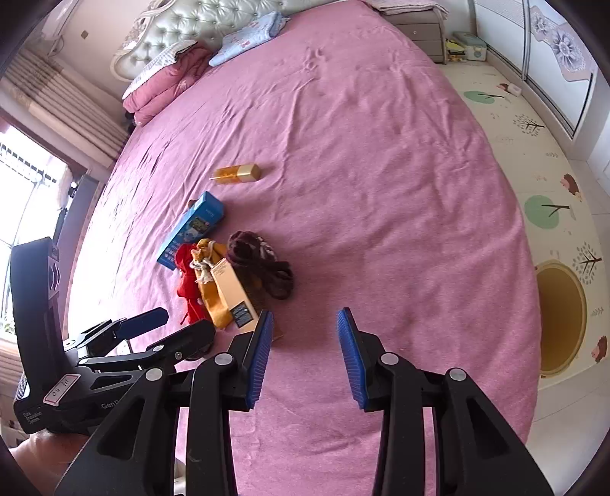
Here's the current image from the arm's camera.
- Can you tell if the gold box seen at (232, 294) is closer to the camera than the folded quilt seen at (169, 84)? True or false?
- true
